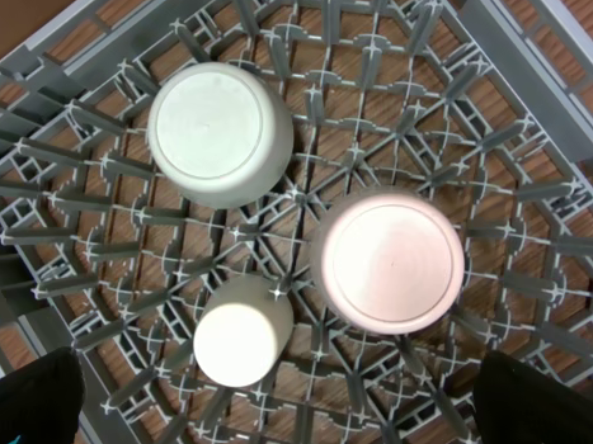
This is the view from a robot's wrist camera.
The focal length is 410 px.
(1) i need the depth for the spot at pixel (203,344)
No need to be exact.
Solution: 11 inches.
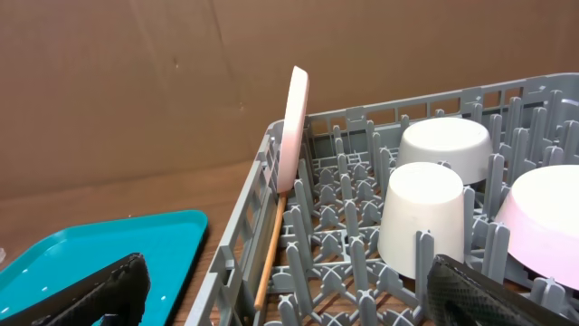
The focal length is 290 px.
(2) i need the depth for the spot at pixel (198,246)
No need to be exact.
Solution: 16 inches.
